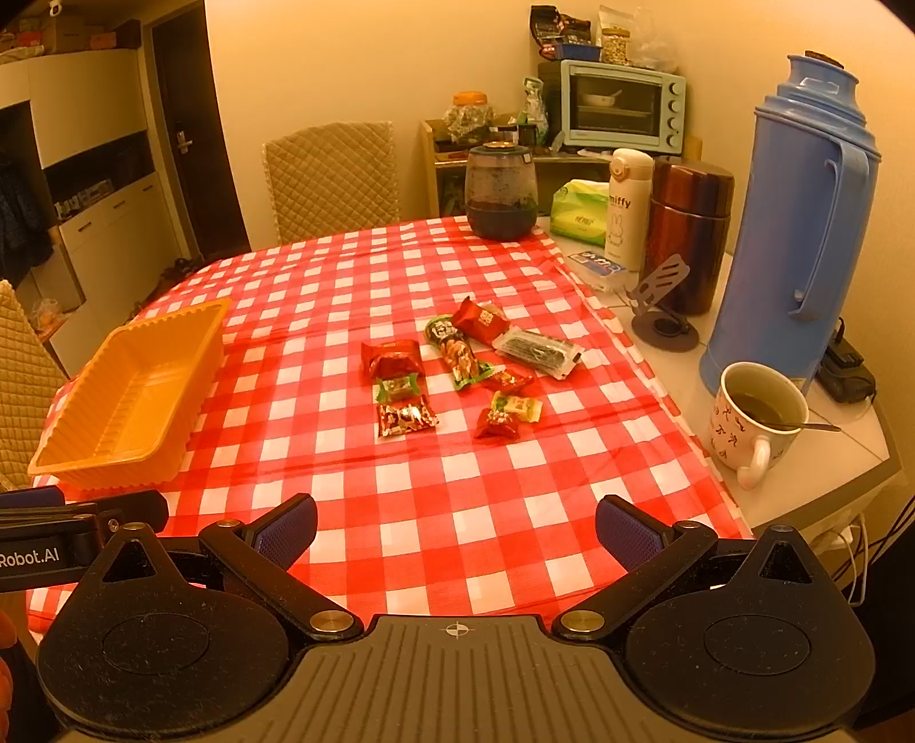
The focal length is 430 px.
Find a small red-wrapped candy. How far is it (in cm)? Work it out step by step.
Location: (474, 320)
Endpoints: (457, 310), (500, 335)
Apparent size = sqrt((500 - 457)^2 + (335 - 310)^2) = 50 px
Physical size ≈ 5.4 cm
Depth = focal length * physical size / apparent size = 430 * 5.4 / 50 = 46.4 cm
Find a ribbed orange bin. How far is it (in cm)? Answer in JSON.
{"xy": [131, 408], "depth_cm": 43.5}
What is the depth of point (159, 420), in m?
0.414
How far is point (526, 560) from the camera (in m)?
0.282
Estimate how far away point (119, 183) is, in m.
1.995
